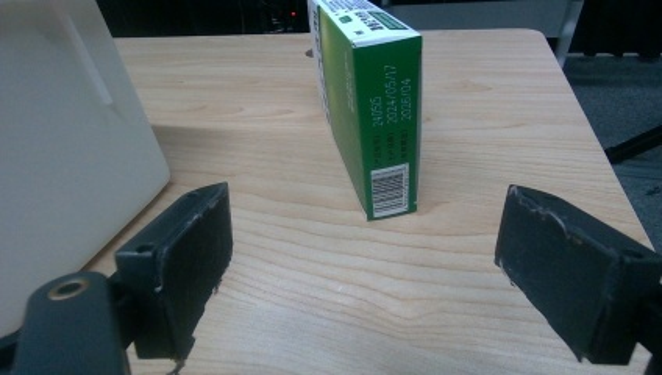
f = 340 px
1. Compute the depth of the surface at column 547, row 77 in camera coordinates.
Close to 29.5 cm.
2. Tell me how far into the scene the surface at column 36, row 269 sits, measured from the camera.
About 15.2 cm from the camera.
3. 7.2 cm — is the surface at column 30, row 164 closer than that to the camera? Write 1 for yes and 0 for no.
0
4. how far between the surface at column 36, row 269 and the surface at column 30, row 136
It comes to 6.0 cm.
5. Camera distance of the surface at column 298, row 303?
14.7 cm or so.
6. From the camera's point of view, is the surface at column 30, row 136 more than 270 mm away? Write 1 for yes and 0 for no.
0
